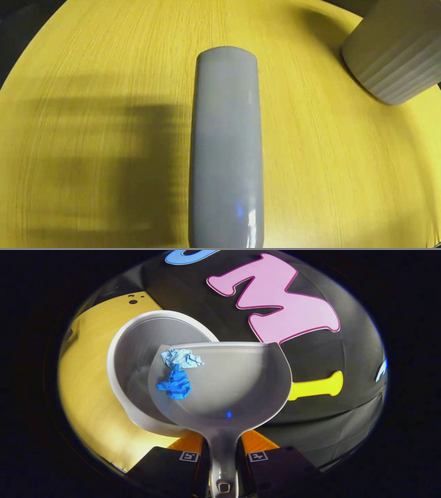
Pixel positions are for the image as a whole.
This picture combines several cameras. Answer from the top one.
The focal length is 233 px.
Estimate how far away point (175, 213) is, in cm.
17.8
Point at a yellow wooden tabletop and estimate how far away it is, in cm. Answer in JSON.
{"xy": [345, 192], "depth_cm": 23.2}
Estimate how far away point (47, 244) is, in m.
0.136
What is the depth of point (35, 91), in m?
0.178
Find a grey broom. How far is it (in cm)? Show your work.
Position in the image: (227, 171)
Endpoints: (189, 225), (264, 225)
Span in pixels = 264 - 189 = 75 px
True span ≈ 3.3 cm
Distance from the camera = focal length * true span / span in pixels = 233 * 3.3 / 75 = 10.3 cm
